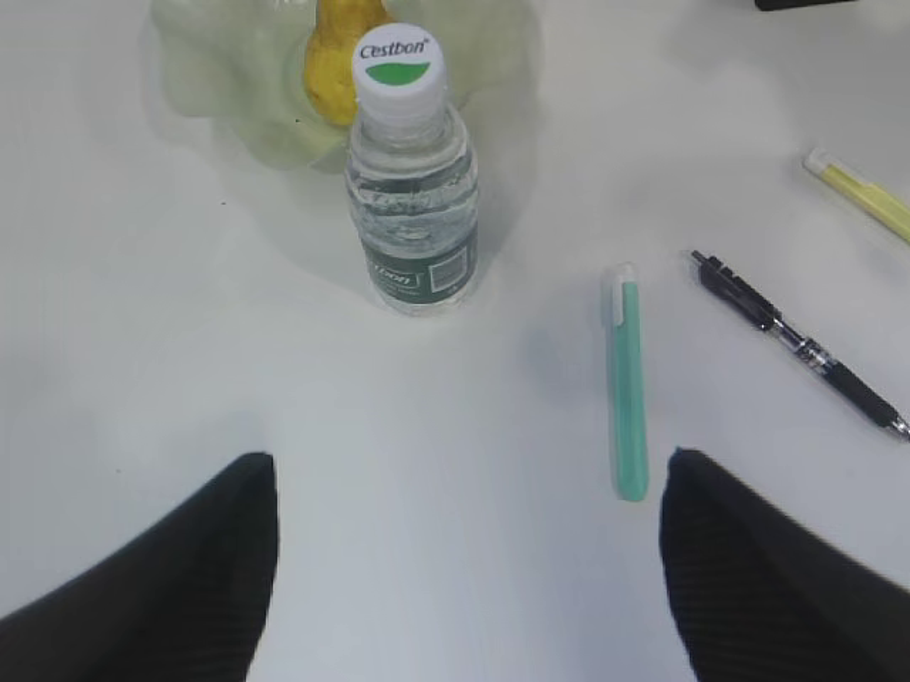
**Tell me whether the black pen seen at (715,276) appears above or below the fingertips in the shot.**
In the shot, the black pen seen at (715,276) is above the fingertips.

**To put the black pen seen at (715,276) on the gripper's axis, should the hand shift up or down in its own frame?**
You'd move down.

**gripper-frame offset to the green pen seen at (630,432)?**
The gripper should go 3.4 in to the right, 4.4 in down and 8.4 in forward.

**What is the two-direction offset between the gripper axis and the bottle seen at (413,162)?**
The in-plane displacement from the gripper axis to the bottle seen at (413,162) amounts to 0.8 in to the left and 1.3 in up.

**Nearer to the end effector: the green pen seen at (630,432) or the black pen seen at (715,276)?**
Closest is the green pen.

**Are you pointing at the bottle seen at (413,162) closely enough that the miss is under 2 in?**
Yes.

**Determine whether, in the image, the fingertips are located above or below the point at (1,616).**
In the image, the fingertips are above the point at (1,616).

